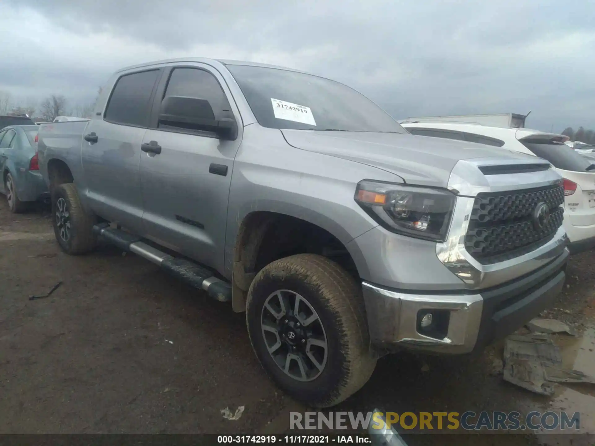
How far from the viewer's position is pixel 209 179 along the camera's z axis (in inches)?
113

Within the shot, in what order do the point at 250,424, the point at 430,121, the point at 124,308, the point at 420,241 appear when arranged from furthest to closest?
the point at 430,121
the point at 124,308
the point at 250,424
the point at 420,241

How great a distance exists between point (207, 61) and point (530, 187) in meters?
2.36

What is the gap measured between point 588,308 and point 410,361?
222cm

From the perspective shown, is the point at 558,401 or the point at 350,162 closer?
the point at 350,162

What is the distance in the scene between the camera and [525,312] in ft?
7.34

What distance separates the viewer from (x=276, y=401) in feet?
8.53

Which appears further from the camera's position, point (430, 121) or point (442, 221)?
point (430, 121)

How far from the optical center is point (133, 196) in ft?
12.0

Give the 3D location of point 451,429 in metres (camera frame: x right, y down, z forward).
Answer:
(0.86, 1.15, 2.46)

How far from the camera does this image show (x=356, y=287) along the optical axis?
2.24 m

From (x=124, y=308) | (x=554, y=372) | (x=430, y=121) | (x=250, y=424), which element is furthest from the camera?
(x=430, y=121)

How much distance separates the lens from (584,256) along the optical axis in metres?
5.74

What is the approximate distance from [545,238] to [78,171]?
13.8ft

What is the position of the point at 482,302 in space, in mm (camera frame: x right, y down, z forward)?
(831, 356, 1969)

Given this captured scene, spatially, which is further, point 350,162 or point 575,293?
point 575,293

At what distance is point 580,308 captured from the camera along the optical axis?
415 cm

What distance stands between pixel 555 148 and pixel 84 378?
4.72 metres

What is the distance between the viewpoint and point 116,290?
418 cm

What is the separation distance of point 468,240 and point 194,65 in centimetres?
244

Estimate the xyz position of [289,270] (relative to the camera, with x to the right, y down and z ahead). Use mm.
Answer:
(-44, 254, 2365)

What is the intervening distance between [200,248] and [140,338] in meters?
0.87

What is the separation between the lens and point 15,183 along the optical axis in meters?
7.06
